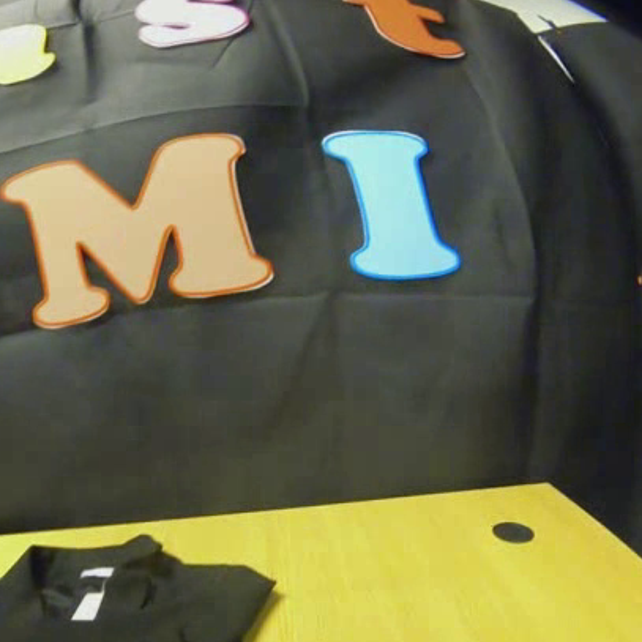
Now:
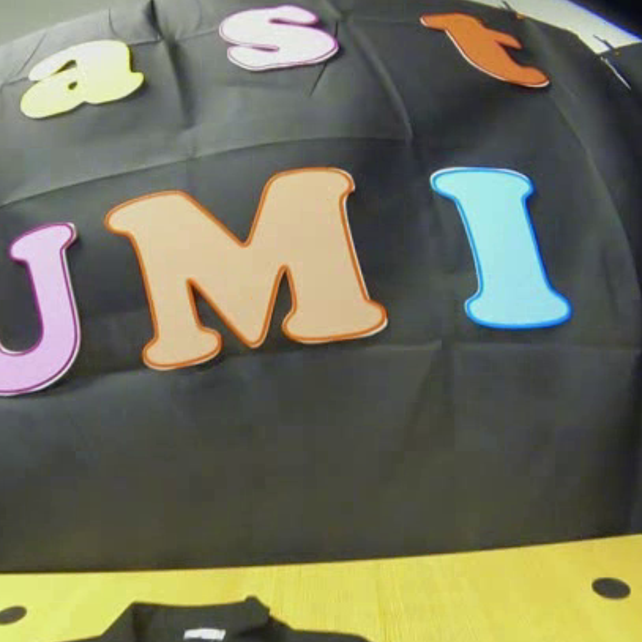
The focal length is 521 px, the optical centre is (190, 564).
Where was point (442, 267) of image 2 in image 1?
[330, 223]
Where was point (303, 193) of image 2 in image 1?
[194, 157]
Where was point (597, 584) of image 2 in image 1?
[497, 529]
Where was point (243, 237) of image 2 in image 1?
[132, 200]
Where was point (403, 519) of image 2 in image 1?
[292, 469]
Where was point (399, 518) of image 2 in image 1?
[289, 468]
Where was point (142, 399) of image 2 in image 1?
[35, 360]
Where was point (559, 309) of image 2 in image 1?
[447, 261]
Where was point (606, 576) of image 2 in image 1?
[507, 521]
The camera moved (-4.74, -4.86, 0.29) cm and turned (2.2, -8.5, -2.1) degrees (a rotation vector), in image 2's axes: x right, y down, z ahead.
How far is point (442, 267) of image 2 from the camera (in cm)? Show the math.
Same point in image 1: (330, 223)
Lens distortion: too large to triangulate
Estimated depth ~ 54.3 cm
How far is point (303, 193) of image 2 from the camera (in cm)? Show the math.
Same point in image 1: (194, 157)
Lens distortion: too large to triangulate
Estimated depth ~ 53.0 cm
